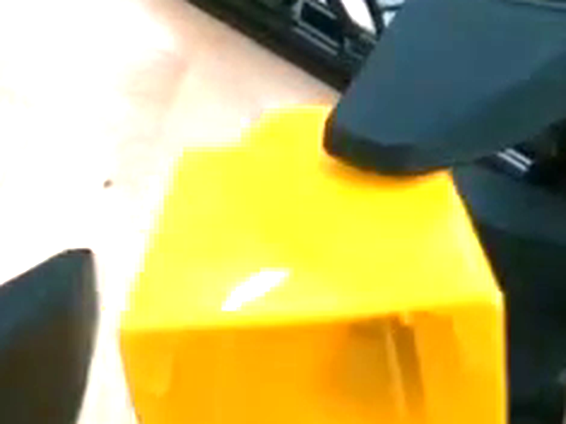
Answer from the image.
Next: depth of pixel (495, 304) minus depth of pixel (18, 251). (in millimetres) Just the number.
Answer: -199
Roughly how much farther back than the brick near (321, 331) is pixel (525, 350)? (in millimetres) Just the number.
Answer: 53
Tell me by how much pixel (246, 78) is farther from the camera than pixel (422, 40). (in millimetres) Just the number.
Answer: 342
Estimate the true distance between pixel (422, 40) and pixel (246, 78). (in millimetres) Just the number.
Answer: 349
